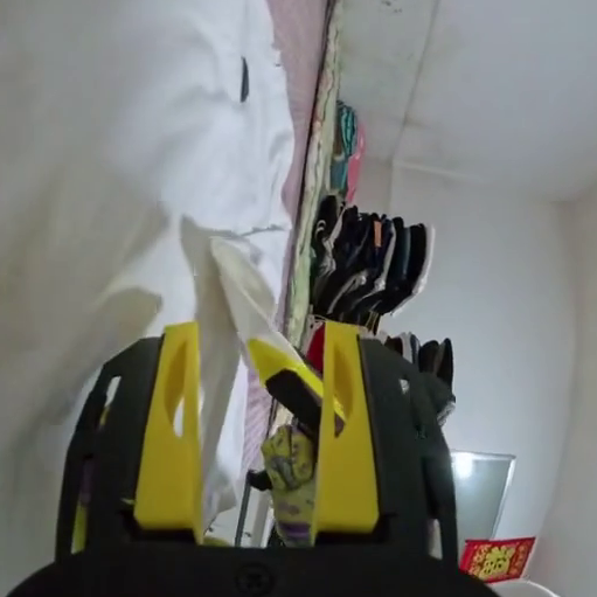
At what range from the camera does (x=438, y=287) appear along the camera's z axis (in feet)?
8.959

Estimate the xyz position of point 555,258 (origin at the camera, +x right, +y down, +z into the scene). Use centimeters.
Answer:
(256.2, -43.7, 270.9)

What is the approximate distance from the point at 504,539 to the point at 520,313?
223.3 centimetres

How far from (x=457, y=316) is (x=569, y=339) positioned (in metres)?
1.287

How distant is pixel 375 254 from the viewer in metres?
1.329

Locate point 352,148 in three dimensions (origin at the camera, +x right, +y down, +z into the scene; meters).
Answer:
(0.405, -1.105, 2.295)

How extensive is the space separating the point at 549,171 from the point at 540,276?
3.241 feet

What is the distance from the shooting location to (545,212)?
2794 millimetres

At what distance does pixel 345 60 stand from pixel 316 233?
5.063 ft

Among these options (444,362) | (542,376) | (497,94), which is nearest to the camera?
(444,362)

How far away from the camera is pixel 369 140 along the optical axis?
2711 mm

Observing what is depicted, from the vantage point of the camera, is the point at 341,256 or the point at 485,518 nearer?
the point at 341,256

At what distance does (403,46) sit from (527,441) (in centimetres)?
332.9

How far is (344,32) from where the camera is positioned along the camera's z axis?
5.562ft

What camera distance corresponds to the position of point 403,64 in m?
1.862

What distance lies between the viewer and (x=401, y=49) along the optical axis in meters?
1.743

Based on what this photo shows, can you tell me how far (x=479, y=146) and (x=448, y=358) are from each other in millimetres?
2184

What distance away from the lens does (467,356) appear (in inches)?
103.55

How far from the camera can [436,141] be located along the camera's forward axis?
2.543 m

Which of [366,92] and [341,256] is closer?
[341,256]

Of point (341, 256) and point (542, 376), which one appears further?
point (542, 376)

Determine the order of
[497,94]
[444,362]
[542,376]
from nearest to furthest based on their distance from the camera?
[444,362] < [497,94] < [542,376]

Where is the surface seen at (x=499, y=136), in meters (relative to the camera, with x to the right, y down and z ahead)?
(1.647, -1.338, 2.240)
